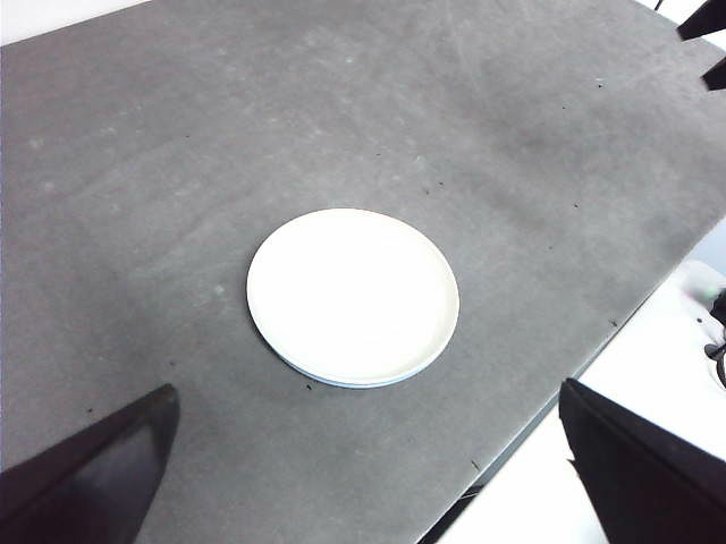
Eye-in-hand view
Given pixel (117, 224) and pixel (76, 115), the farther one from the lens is pixel (76, 115).
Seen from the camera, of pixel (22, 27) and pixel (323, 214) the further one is pixel (22, 27).
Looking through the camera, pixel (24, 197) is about 21.6 inches away.
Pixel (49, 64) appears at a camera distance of 26.4 inches.
